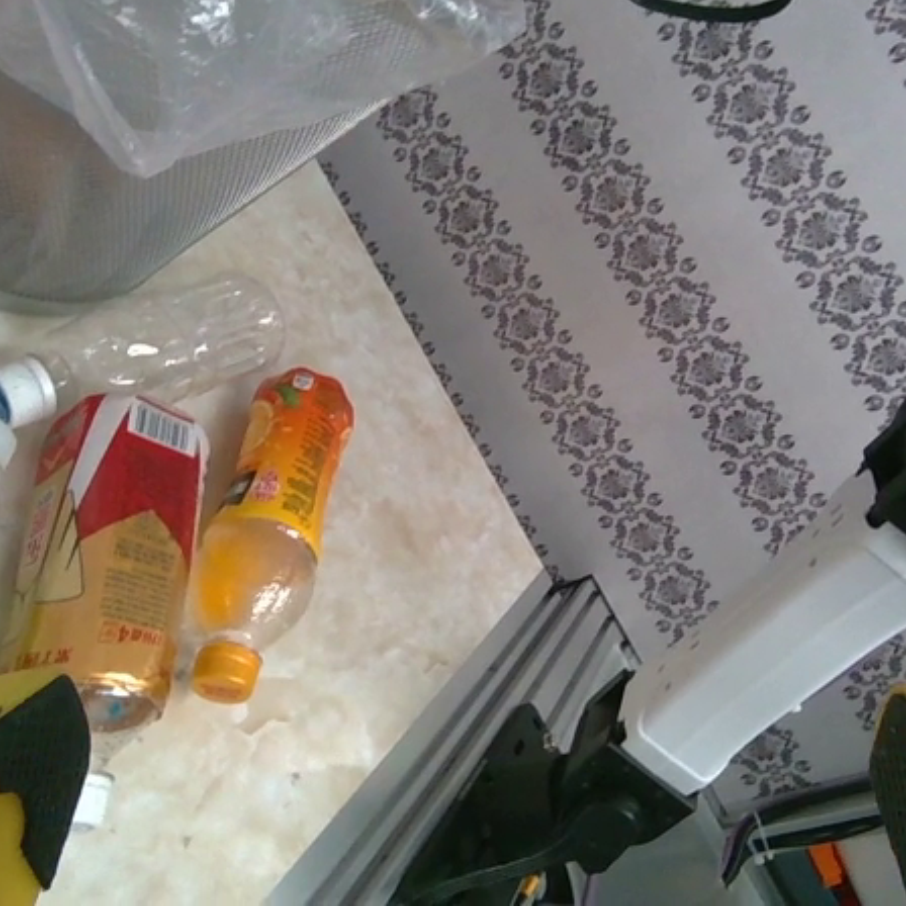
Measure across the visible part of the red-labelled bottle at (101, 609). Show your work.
Physical size ~ 6.5 cm
Opposite edges: (16, 594), (179, 624)
Apparent size = sqrt((179 - 16)**2 + (624 - 594)**2) = 166 px
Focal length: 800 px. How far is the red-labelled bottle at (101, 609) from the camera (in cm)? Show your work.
Depth = focal length * physical size / apparent size = 800 * 6.5 / 166 = 31.3 cm
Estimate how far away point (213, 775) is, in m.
0.387
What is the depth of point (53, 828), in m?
0.089
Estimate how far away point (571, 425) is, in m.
0.780
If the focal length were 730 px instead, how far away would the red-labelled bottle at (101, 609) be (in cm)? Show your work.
Depth = focal length * physical size / apparent size = 730 * 6.5 / 166 = 28.6 cm
